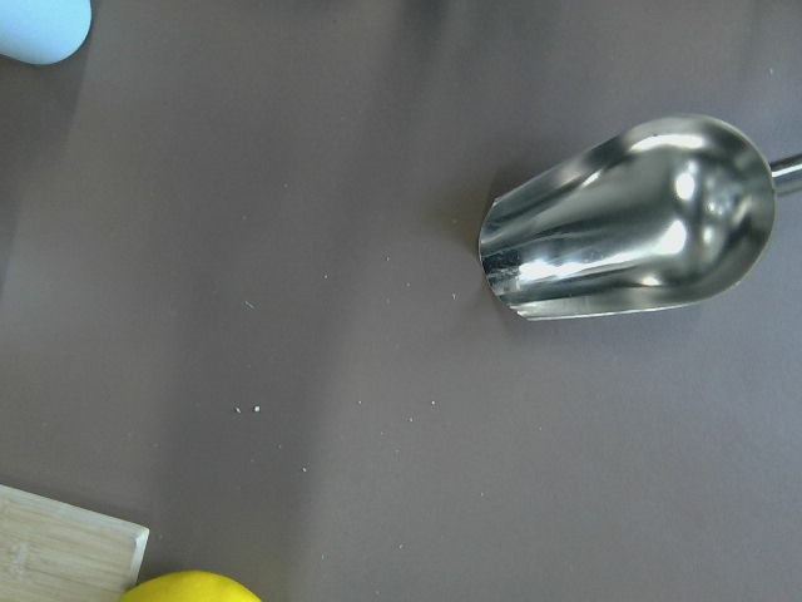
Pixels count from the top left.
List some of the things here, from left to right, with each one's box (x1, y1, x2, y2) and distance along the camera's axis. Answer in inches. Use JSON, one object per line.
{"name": "wooden cutting board", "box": [0, 485, 149, 602], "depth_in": 13.1}
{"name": "light blue cup", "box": [0, 0, 91, 65], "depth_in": 11.3}
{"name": "metal scoop", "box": [479, 115, 802, 320], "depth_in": 12.4}

